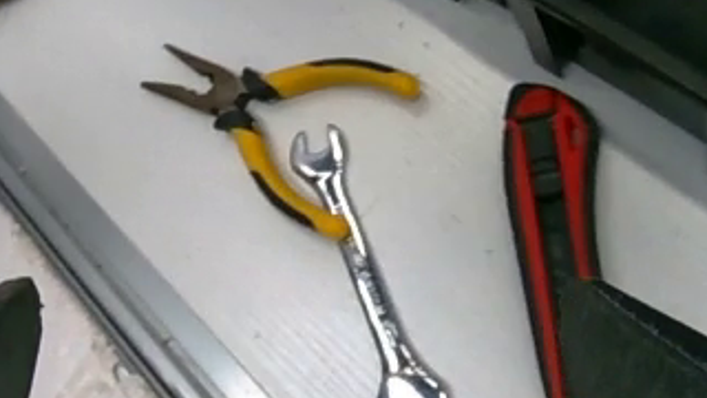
Where does the shorter wrench located at x=407, y=388 sit, left or right, with respect to the gripper? Tell me briefly.
Answer: Going by the photo, right.
Along the line the hand is pointing, how far ahead of the fingertips does the shorter wrench located at x=407, y=388 lie in centimetres? Tell me briefly.
Answer: 9.3 centimetres or so.
